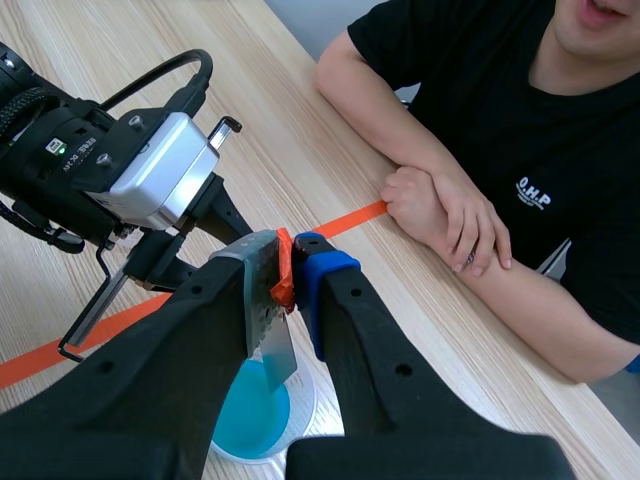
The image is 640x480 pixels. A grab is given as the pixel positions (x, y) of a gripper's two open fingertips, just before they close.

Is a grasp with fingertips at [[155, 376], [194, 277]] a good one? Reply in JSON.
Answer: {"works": false, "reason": "misses"}

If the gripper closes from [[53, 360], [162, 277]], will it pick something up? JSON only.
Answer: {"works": false, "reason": "blocked"}

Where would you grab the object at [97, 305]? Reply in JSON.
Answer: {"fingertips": [[72, 316], [118, 340]]}

